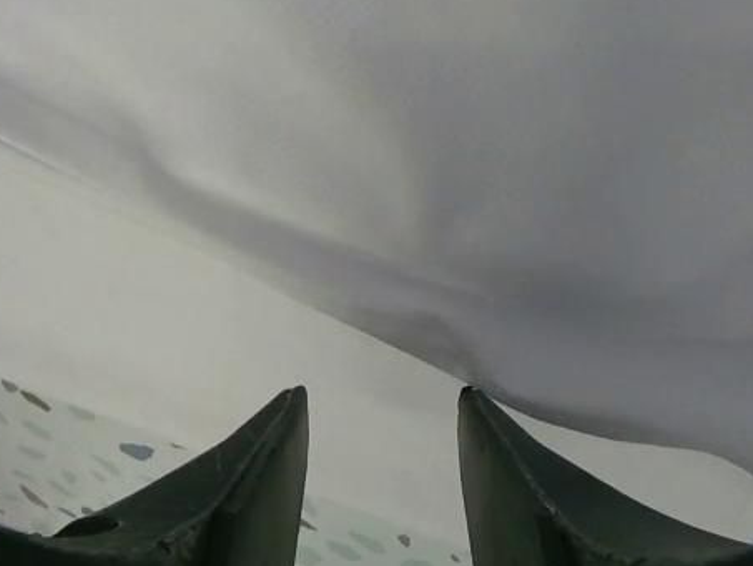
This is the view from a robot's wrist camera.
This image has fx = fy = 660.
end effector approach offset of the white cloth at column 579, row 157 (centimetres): 2.3
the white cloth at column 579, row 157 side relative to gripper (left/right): right
